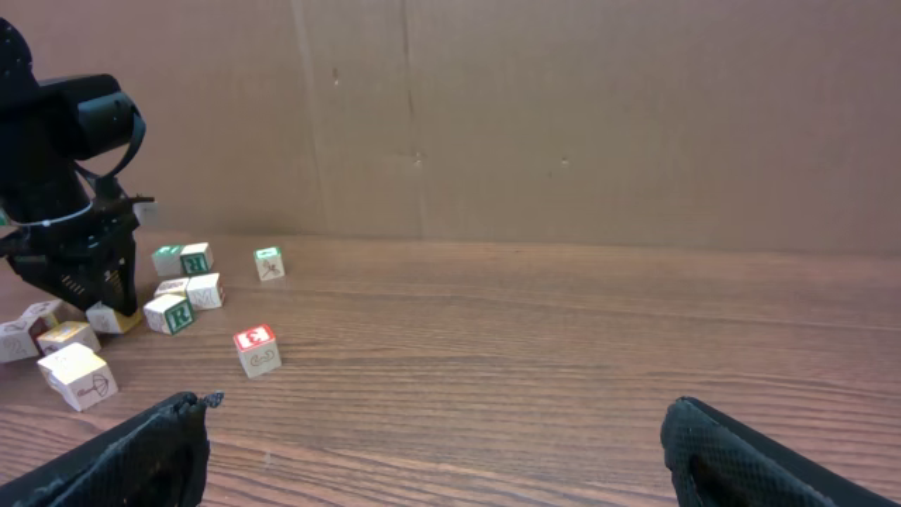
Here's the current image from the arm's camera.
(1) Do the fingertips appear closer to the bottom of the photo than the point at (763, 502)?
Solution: No
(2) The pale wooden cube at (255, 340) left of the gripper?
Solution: Yes
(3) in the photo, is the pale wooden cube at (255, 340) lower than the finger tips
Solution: No
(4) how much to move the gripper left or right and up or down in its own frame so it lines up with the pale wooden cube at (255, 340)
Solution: Left: 168 mm, down: 164 mm
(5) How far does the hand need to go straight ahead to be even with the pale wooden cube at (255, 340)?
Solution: Approx. 256 mm
